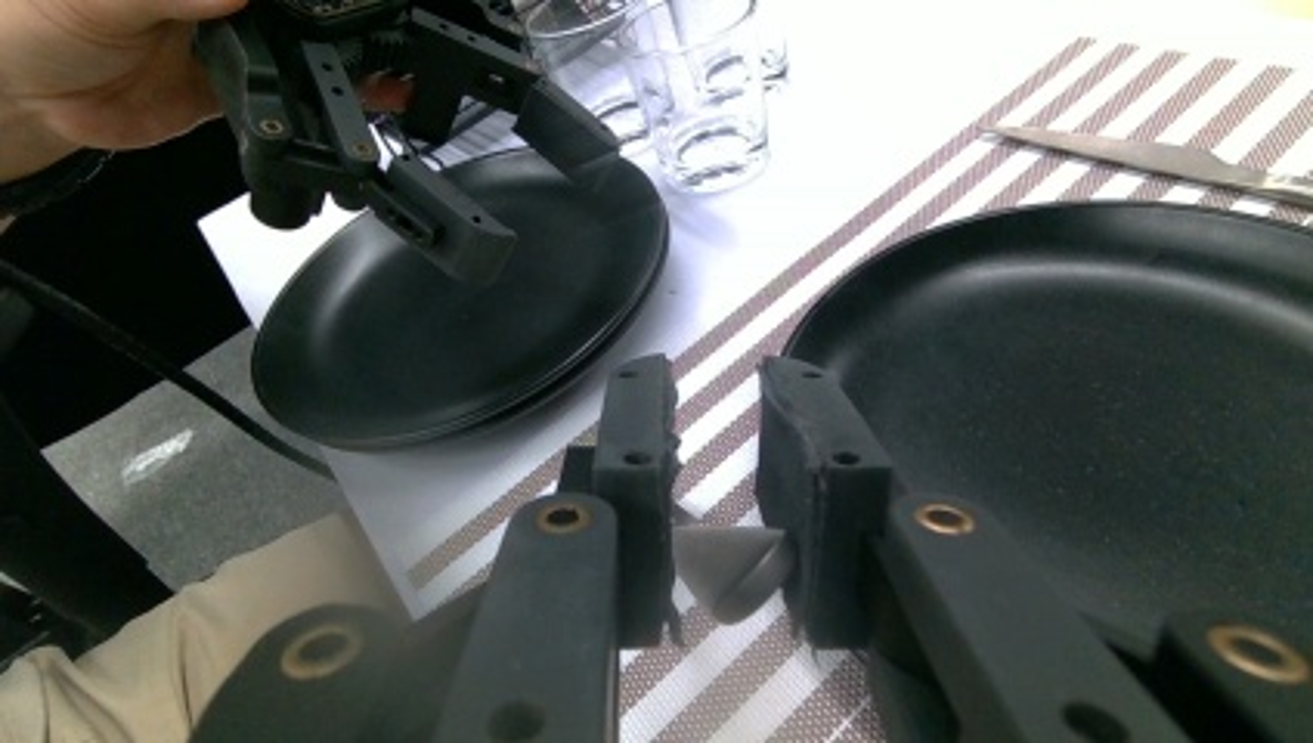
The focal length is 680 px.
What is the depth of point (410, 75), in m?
0.249
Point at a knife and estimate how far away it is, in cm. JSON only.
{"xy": [1156, 159], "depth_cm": 29.8}
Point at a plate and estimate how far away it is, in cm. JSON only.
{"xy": [407, 357], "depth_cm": 32.2}
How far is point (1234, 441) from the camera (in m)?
0.201
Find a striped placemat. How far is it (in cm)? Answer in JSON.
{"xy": [744, 685], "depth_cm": 20.1}
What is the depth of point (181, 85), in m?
0.233
